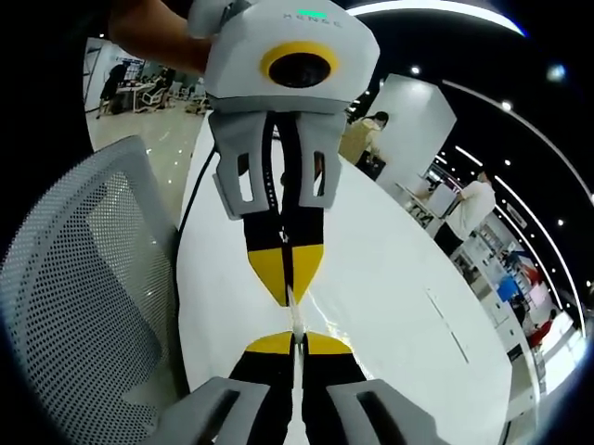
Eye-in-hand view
farther object (the white table @ <390, 297> | pixel <432, 168>) ... Pixel <432, 168>.
farther object (pixel <457, 186> | pixel <252, 139>) ... Pixel <457, 186>.
farther object (pixel <304, 276> | pixel <442, 212>) ... Pixel <442, 212>.
farther object (pixel <170, 273> | pixel <327, 166>) ... Pixel <170, 273>.
the white table @ <390, 297> / pixel <457, 186> distance ... 4968 mm.
